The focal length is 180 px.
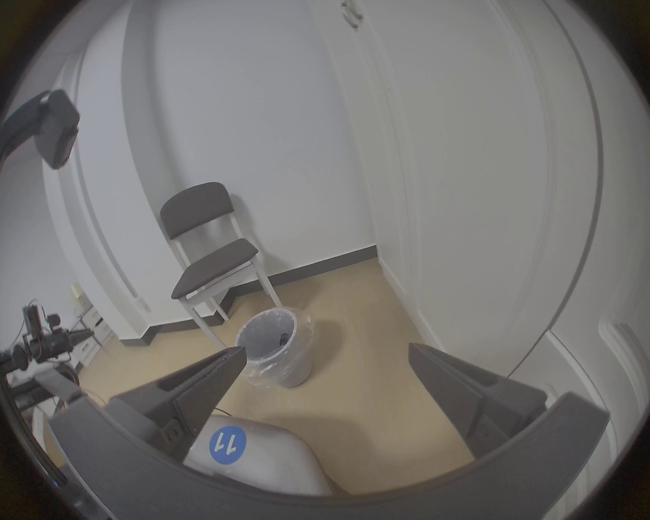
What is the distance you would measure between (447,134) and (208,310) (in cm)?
129.4

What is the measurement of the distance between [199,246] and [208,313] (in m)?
0.458

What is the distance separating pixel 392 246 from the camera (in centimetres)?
64.4

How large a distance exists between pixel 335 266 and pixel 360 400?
0.839 metres

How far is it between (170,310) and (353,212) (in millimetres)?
1404

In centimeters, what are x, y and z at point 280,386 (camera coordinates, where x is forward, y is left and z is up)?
(58.5, 17.5, -48.8)

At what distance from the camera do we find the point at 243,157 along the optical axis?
83.9cm

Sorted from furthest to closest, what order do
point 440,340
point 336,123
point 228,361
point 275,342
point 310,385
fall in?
point 336,123 → point 275,342 → point 310,385 → point 440,340 → point 228,361

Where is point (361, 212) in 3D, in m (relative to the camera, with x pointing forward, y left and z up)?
(1.045, -0.221, 0.294)

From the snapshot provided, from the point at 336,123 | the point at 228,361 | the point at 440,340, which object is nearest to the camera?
the point at 228,361

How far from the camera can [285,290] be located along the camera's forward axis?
1.149m

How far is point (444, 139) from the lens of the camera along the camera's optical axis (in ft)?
0.711

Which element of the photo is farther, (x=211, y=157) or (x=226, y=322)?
(x=226, y=322)

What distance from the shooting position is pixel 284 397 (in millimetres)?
541

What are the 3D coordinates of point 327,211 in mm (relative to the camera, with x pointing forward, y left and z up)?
(1029, -10, 292)

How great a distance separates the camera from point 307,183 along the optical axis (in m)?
0.943

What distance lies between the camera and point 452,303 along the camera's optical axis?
33.3cm

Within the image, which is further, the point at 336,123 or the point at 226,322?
the point at 226,322

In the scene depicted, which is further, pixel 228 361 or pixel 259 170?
pixel 259 170

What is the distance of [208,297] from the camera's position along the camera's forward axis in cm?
60.8

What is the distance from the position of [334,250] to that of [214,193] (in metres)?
0.790

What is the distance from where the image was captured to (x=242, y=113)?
28.38 inches

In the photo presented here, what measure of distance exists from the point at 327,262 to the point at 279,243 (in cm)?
34.0
